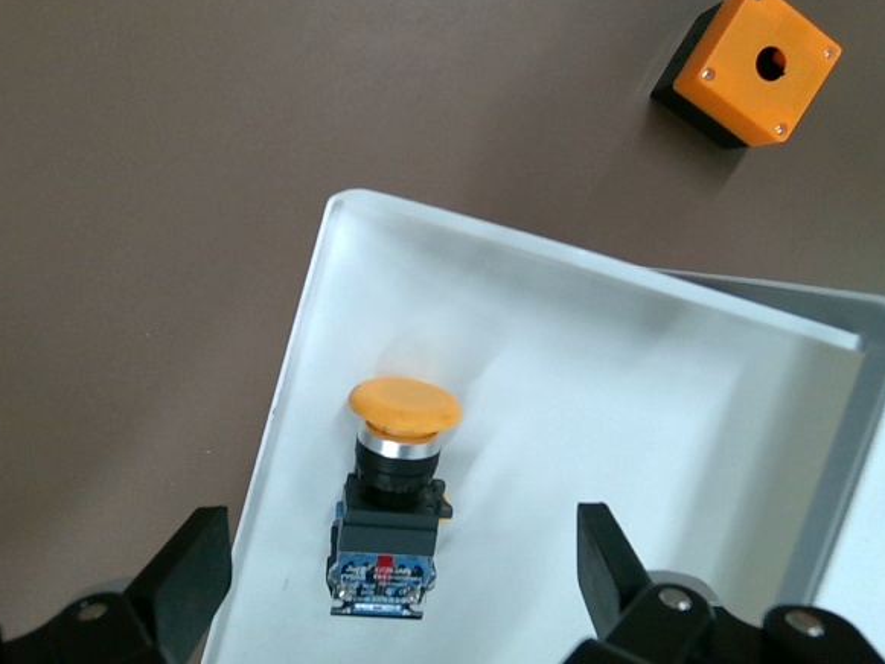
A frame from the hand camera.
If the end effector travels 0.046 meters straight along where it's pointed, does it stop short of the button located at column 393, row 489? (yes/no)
No.
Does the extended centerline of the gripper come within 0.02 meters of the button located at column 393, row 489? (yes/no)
Yes.
